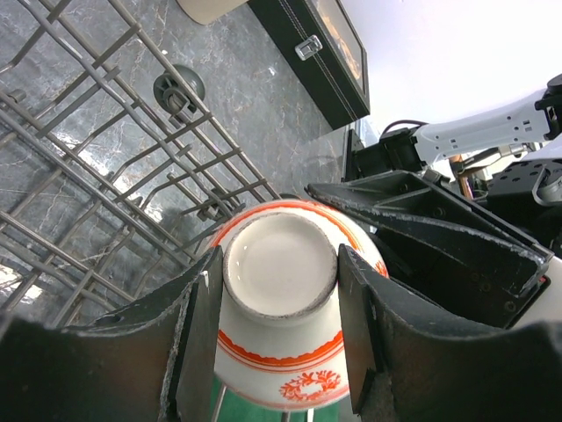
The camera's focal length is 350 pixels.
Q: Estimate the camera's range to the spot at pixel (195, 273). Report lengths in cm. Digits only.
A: 11.2
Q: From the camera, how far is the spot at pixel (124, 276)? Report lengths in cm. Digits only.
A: 23.8
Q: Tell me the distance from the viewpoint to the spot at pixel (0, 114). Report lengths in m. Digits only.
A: 0.187
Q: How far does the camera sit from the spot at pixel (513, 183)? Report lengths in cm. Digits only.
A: 28.4
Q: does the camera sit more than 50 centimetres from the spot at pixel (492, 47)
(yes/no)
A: yes
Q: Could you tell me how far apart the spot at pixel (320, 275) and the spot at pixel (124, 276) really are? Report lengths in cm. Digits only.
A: 16.2
